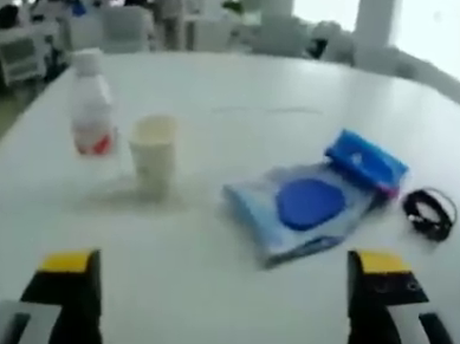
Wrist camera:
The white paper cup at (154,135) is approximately 0.05 m in width.
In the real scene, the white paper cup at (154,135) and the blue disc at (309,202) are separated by 0.21 m, point to point.
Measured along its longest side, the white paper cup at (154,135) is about 0.10 m.
